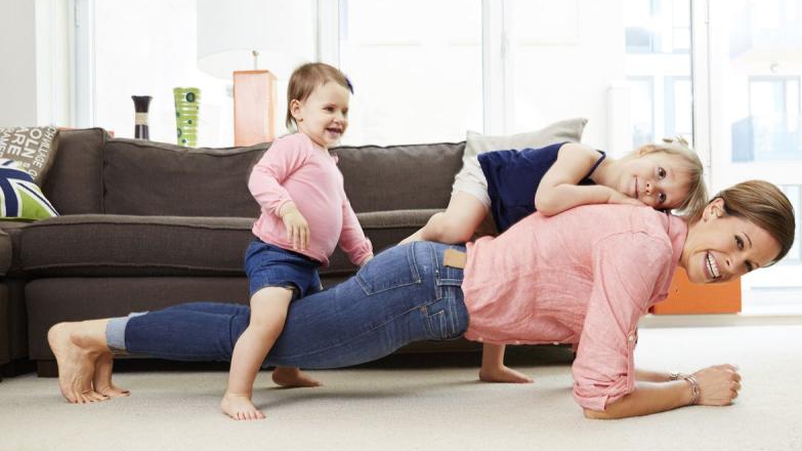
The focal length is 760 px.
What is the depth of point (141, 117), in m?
3.438
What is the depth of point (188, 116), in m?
3.406
